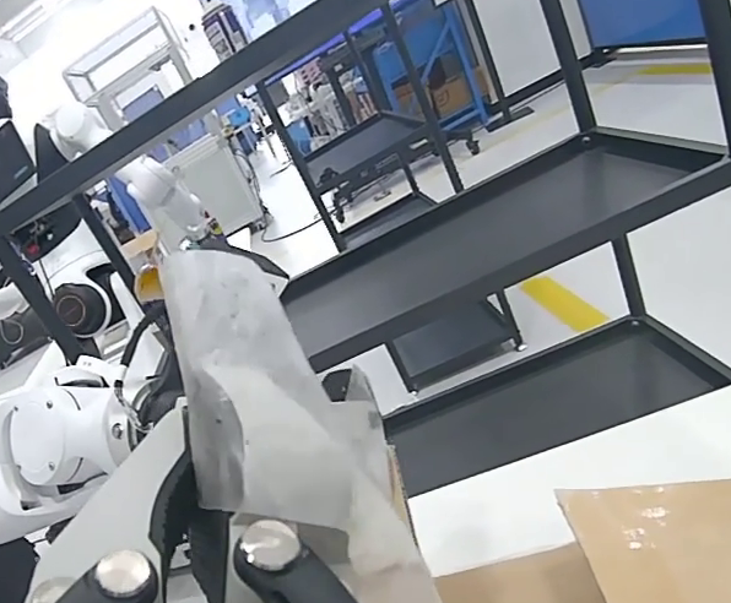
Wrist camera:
Which one is farther, camera-wise: point 201,478 or point 59,195?
Answer: Point 59,195
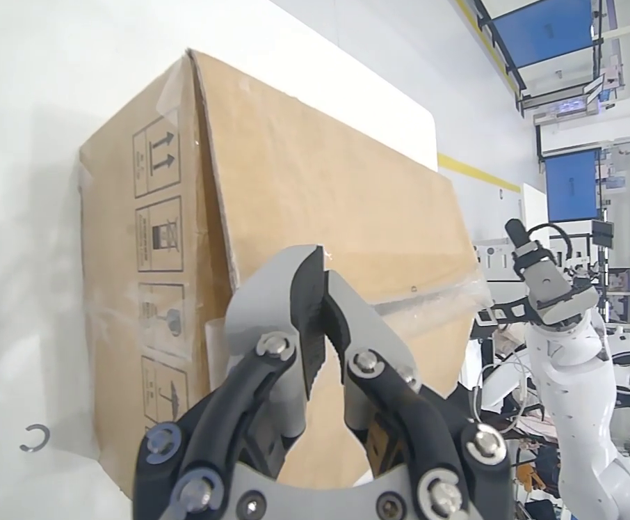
Which one is farther, camera-wise: point 458,73 or point 106,85?
Answer: Point 458,73
